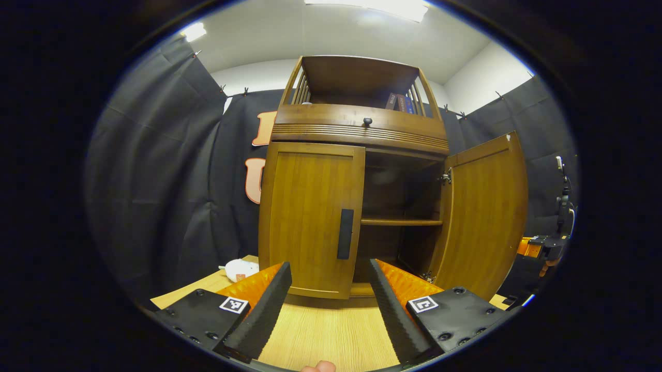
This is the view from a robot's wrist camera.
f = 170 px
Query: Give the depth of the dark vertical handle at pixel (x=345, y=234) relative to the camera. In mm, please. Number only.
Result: 406
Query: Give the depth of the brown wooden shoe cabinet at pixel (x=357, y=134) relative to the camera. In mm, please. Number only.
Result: 453
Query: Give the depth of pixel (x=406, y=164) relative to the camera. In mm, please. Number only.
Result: 564
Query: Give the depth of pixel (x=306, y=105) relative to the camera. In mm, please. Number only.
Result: 478
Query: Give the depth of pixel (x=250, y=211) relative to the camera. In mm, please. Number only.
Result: 970
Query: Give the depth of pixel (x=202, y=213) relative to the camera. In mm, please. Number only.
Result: 786
